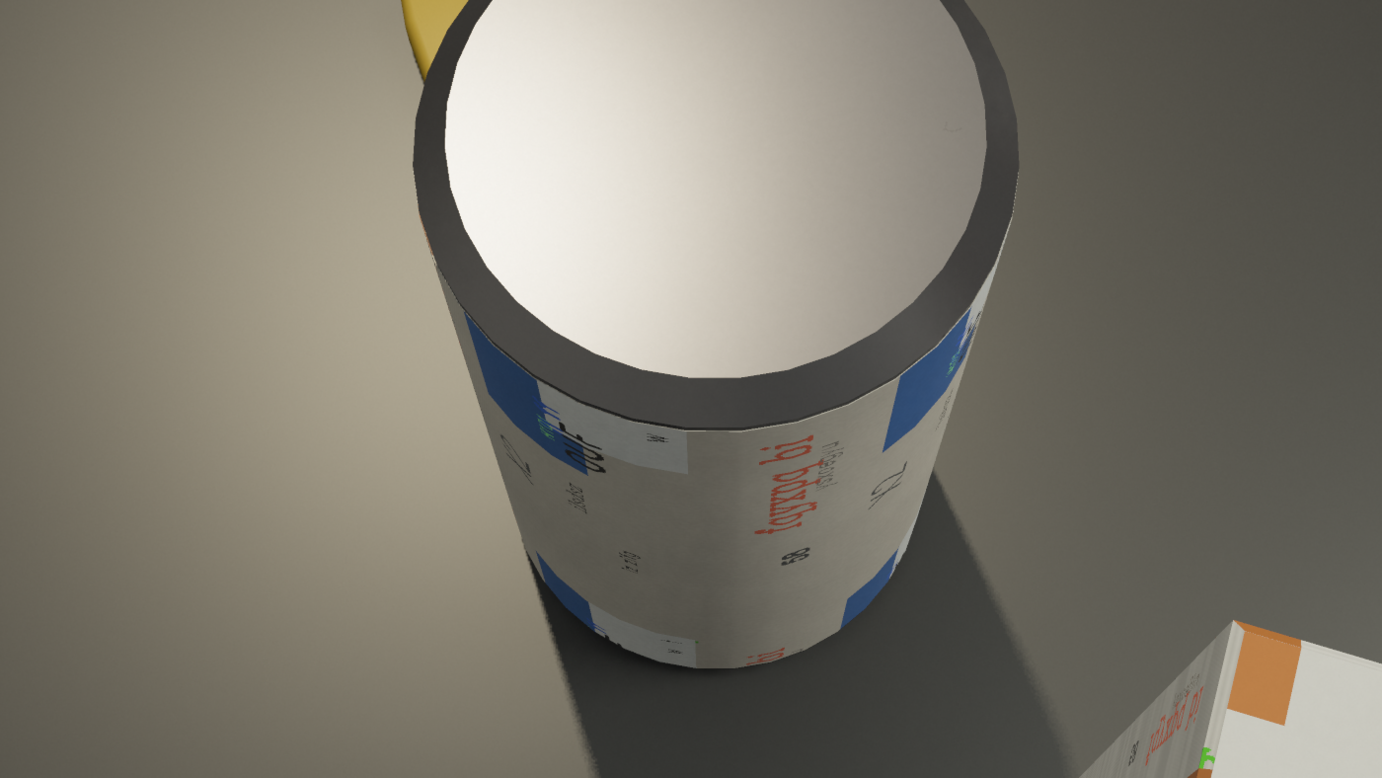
Prompt: Which of point (1024, 220) and point (492, 177) is the camera farther from?
Response: point (1024, 220)

Prompt: For this image, determine the depth of the can @ (716, 292). Give it in centimeters. Digits only.
Response: 21.3

Prompt: Which is closest to the camera between point (577, 192) and point (1071, 576)?
Response: point (577, 192)

Prompt: What distance is point (516, 224) from the camera at (centimeters)? Digits only.
Response: 21.6

Prompt: distance from camera to point (194, 304) (centimeters)? Digits only.
Response: 34.6

Prompt: What's the depth of point (1268, 73) in this frame (centimeters)? Digits only.
Response: 35.9

